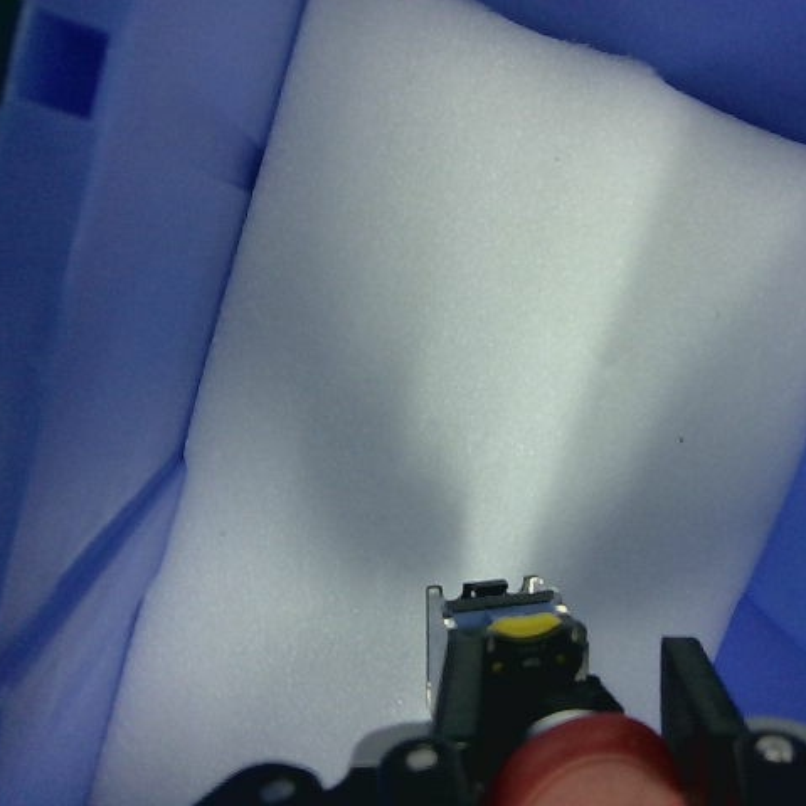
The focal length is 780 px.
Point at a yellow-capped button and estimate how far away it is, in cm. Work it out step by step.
Location: (520, 628)
Opposite edges: (490, 631), (560, 622)
Size in pixels = √((560 − 490)² + (631 − 622)²) = 71 px
Physical size ≈ 1.5 cm
Distance = focal length × physical size / size in pixels = 780 × 1.5 / 71 = 16.5 cm
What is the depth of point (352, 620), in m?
0.223
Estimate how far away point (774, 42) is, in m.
0.195
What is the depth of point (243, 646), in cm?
21.7
